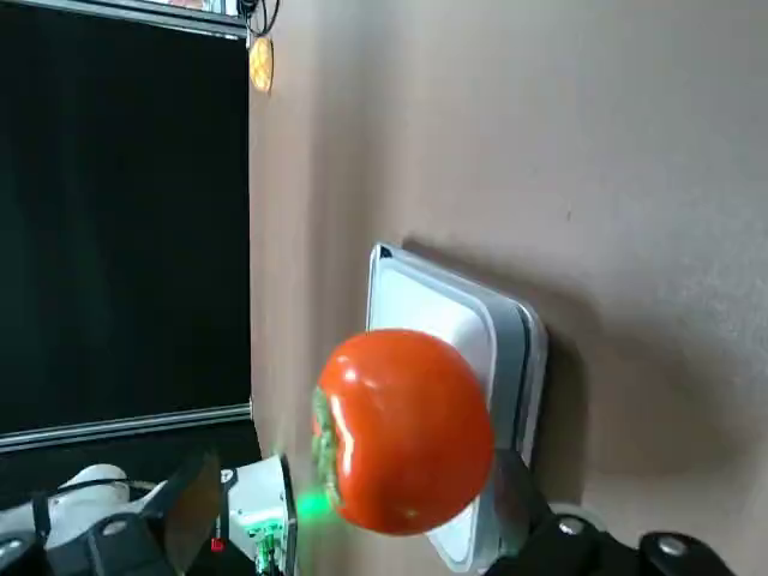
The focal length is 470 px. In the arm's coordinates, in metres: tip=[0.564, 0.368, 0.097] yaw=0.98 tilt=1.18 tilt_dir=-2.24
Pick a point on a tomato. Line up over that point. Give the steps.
Tomato: pixel (403, 429)
Going straight down, the gripper lands at: (404, 445)
Gap right in the image ~ -0.001 m
Gap up in the image ~ 0.005 m
Image right, in the arm's axes = (cos(yaw), sin(yaw)) = (cos(0.98), sin(0.98)) = (0.557, 0.830)
Image up, in the arm's axes = (-sin(yaw), cos(yaw)) = (-0.830, 0.557)
Move = gap right * image right + gap up * image up = -0.001 * (0.557, 0.830) + 0.005 * (-0.830, 0.557) = (-0.005, 0.002) m
Target = tip + move = (0.564, 0.368) + (-0.005, 0.002) = (0.559, 0.370) m
Distance to move = sqrt((-0.005)**2 + 0.002**2) = 0.005 m
Lined up already (within 0.02 m)? 0.005 < 0.02, so yes
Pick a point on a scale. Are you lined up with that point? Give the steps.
Scale: pixel (461, 318)
Going straight down, the gripper lands at: (404, 445)
Gap right in the image ~ -0.042 m, after correcting for the viewing angle (in raw pixels, the point is right of the landing spot)
Gap up in the image ~ 0.038 m
Image right, in the arm's axes = (cos(yaw), sin(yaw)) = (cos(0.98), sin(0.98)) = (0.557, 0.830)
Image up, in the arm's axes = (-sin(yaw), cos(yaw)) = (-0.830, 0.557)
Move = gap right * image right + gap up * image up = -0.042 * (0.557, 0.830) + 0.038 * (-0.830, 0.557) = (-0.055, -0.014) m
Target = tip + move = (0.564, 0.368) + (-0.055, -0.014) = (0.509, 0.354) m
Distance to move = sqrt((-0.055)**2 + (-0.014)**2) = 0.057 m
Lined up (within 0.02 m)? 0.057 >= 0.02, so no
